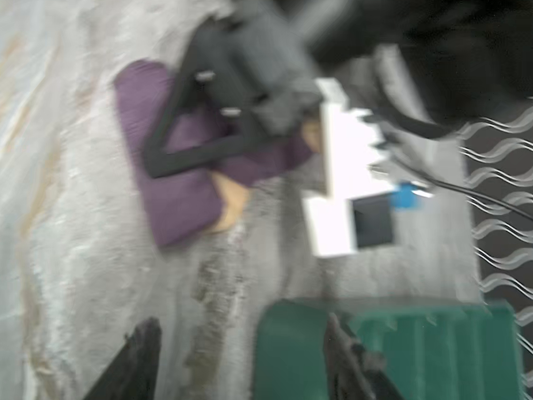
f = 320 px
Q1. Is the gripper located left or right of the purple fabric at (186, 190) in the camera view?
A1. right

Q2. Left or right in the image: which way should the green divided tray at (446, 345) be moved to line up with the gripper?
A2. left

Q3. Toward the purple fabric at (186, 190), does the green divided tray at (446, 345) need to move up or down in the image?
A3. up

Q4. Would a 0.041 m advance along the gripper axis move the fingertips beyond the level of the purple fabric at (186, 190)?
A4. no

